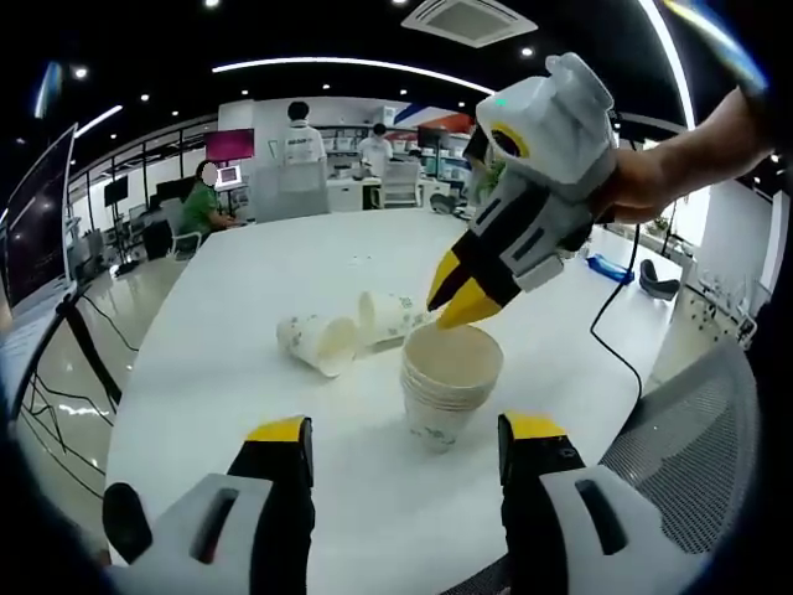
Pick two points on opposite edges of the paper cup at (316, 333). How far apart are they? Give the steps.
Physical size ≈ 5.7 cm
Edge pixels: (314, 367), (318, 316)
Size in the image = √((318 − 314)² + (367 − 316)²) = 51 px
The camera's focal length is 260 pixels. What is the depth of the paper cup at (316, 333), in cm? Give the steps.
Depth = focal length × physical size ÷ size in the image = 260 × 5.7 ÷ 51 = 29.1 cm
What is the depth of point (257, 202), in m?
1.370
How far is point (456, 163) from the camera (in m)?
5.077
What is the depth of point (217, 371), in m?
0.276
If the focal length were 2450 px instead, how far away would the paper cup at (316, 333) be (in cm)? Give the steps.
Depth = focal length × physical size ÷ size in the image = 2450 × 5.7 ÷ 51 = 273.8 cm
